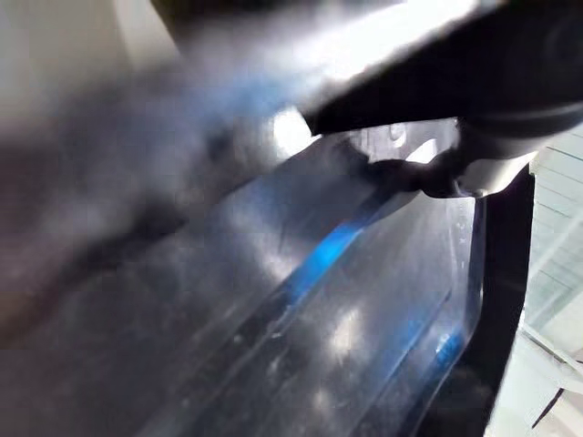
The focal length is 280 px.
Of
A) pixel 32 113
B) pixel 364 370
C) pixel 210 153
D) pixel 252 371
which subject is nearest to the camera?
pixel 32 113

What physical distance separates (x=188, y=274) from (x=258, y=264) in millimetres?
20

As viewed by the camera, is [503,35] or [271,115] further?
[271,115]

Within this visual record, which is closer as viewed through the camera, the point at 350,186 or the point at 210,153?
the point at 210,153

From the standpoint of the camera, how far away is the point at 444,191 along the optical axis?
0.337 feet

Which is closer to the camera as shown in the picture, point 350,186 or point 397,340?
point 350,186

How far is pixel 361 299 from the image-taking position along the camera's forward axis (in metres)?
0.11

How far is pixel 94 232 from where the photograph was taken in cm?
5.0

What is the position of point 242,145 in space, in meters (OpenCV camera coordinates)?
(-0.013, -0.022, 0.068)

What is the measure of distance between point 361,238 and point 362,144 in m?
0.03

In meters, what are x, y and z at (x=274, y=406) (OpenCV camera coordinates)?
(-0.008, 0.057, 0.095)

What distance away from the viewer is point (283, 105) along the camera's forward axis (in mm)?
73

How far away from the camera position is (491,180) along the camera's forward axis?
0.245ft

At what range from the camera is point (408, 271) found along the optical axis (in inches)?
5.10

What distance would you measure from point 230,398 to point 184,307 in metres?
0.03

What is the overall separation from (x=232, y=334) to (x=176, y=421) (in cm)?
2.5

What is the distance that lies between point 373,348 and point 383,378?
1.9 cm

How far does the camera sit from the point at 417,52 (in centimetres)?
4.9

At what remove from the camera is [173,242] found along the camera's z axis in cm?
6.0

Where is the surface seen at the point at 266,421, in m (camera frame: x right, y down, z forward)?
(-0.011, 0.063, 0.096)

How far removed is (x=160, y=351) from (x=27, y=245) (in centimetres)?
3.3

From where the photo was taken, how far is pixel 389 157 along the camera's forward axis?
105 millimetres

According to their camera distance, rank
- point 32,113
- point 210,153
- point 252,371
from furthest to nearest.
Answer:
point 252,371 → point 210,153 → point 32,113
